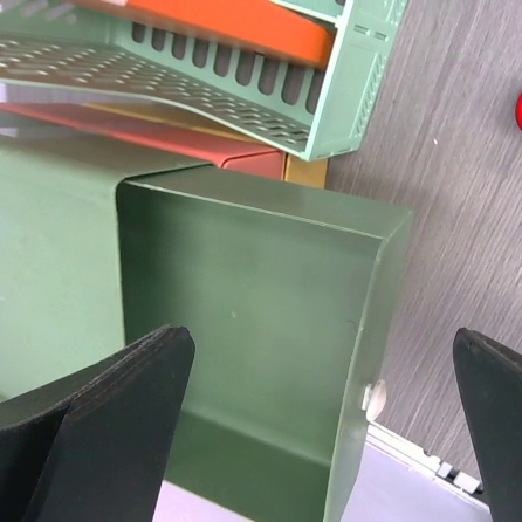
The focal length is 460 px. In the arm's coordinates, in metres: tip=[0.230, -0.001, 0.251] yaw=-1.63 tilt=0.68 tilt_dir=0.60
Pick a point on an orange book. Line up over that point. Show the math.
Orange book: pixel (261, 26)
Spot straight below the gripper: (372, 292)
Offset right in the image ≈ -0.077 m
Offset up in the image ≈ 0.109 m
Image right, in the arm's axes = (cos(yaw), sin(yaw)) = (cos(-1.63), sin(-1.63)) = (-0.059, -0.998)
Image up, in the arm's axes = (-sin(yaw), cos(yaw)) = (0.998, -0.059)
Move = offset right × image right + offset up × image up = -0.077 × (-0.059, -0.998) + 0.109 × (0.998, -0.059) = (0.113, 0.070) m
Goal = tip + move = (0.230, -0.001) + (0.113, 0.070) = (0.343, 0.069) m
Distance to move = √(0.113² + 0.070²) = 0.133 m
Already lined up (within 0.02 m)? 0.133 ≥ 0.02, so no
